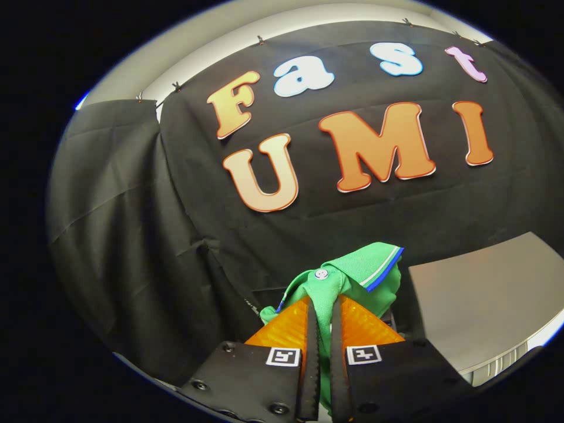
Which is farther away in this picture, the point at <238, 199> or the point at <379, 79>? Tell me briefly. It would be the point at <238, 199>.
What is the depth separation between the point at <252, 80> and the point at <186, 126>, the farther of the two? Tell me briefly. By about 0.158m.
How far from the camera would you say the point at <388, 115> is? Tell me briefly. The point at <388, 115> sits about 0.446m away.
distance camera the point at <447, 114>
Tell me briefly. The camera is 0.356m from the point at <447, 114>.
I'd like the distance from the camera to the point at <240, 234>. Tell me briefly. Its depth is about 0.818m.
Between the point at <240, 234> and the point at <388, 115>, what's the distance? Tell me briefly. Just about 0.773m.
